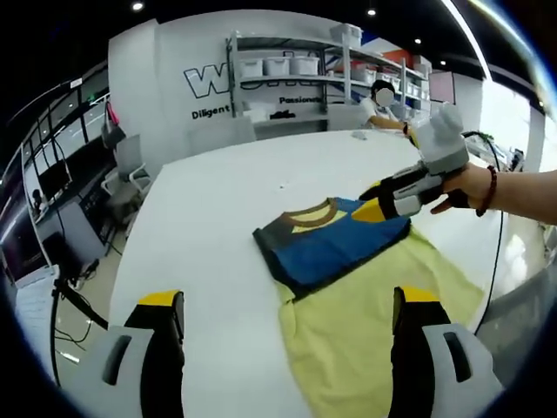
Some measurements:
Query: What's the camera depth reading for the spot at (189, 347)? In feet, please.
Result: Approximately 0.6 feet.
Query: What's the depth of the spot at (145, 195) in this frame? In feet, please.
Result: 4.8 feet, roughly.
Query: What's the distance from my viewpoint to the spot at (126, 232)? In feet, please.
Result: Looks like 4.5 feet.
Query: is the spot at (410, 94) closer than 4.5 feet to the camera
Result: no
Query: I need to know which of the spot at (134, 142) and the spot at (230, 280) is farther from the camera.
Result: Probably the spot at (134, 142).
